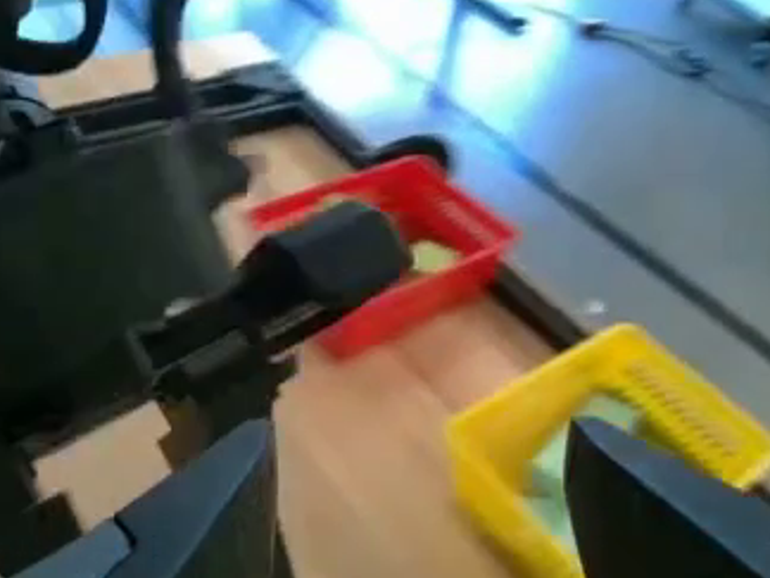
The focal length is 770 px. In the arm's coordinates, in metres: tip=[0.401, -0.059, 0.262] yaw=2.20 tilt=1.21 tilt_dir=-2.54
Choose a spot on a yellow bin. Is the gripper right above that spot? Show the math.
Yellow bin: pixel (619, 365)
Going straight down, the gripper lands: below the image
Gap right in the image: about 0.167 m
Gap up in the image: about 0.262 m
Image right, in the arm's axes = (cos(yaw), sin(yaw)) = (cos(2.20), sin(2.20)) = (-0.589, 0.808)
Image up, in the arm's axes = (-sin(yaw), cos(yaw)) = (-0.808, -0.589)
Move = gap right * image right + gap up * image up = 0.167 * (-0.589, 0.808) + 0.262 * (-0.808, -0.589) = (-0.310, -0.019) m
Goal = tip + move = (0.401, -0.059) + (-0.310, -0.019) = (0.091, -0.078) m
Length of the move = sqrt((-0.310)^2 + (-0.019)^2) = 0.311 m
Lined up (within 0.02 m)? 0.311 >= 0.02, so no
